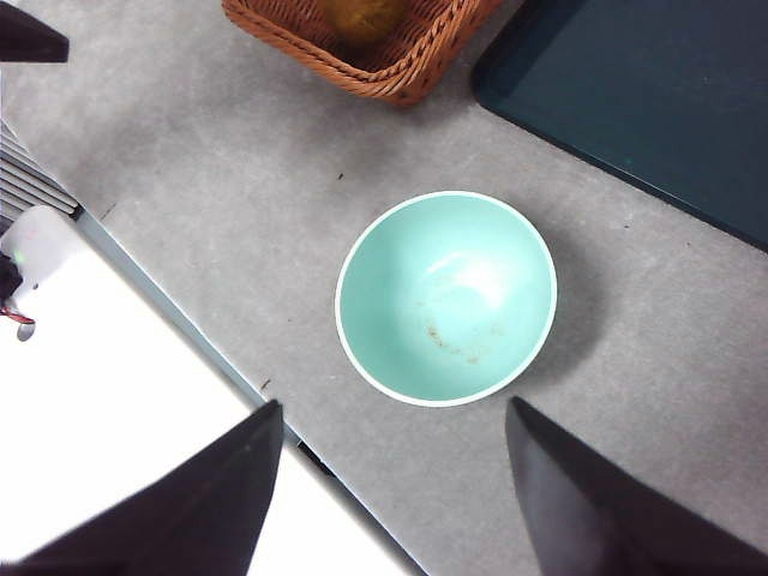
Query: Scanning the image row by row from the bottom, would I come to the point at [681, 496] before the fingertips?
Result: Yes
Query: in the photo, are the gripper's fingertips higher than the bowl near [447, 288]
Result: No
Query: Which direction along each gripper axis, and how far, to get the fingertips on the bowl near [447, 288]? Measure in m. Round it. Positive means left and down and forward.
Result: (-0.03, 0.05, 0.22)
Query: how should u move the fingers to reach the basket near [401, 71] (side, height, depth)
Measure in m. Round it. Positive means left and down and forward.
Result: (0.00, -0.07, 0.25)
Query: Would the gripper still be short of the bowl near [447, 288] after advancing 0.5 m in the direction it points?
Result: No
